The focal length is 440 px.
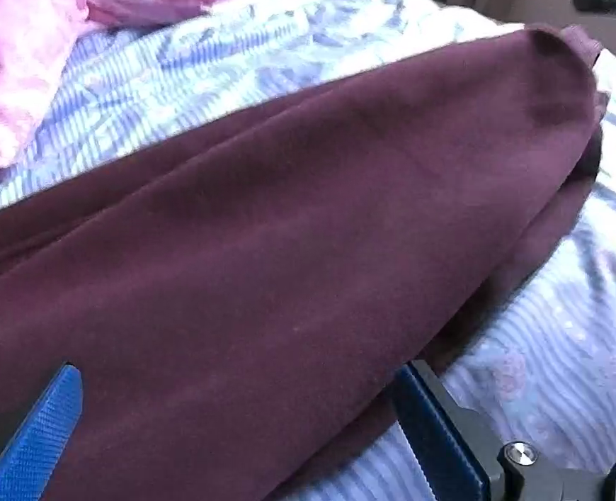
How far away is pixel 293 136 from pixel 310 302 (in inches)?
3.17

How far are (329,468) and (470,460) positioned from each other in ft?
0.277

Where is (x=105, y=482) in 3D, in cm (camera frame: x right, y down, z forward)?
(-6.5, 7.9, 12.1)

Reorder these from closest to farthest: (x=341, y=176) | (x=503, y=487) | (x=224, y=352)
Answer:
(x=503, y=487) → (x=224, y=352) → (x=341, y=176)

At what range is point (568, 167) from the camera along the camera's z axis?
0.723 ft

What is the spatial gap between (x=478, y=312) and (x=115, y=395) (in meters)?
0.156

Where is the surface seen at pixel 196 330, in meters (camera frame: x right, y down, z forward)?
(-0.041, 0.030, 0.156)

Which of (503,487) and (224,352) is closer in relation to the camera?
(503,487)

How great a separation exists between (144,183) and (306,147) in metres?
0.080

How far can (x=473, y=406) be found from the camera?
16.3 cm

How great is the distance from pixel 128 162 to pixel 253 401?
0.445 feet

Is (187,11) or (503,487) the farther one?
(187,11)

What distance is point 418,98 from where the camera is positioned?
0.219 m

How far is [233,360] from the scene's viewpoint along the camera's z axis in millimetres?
151

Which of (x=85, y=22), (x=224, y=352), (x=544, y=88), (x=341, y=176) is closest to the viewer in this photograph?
(x=224, y=352)

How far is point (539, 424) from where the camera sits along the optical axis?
0.509ft

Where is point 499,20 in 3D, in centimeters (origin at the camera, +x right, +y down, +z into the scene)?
(65.9, -73.6, 118.9)

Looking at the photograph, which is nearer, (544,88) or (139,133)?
(544,88)

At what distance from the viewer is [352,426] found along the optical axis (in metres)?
0.153

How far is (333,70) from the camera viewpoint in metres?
0.353

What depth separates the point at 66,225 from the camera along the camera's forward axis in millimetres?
191

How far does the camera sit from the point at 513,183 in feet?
0.662

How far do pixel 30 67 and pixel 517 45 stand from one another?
0.401 meters
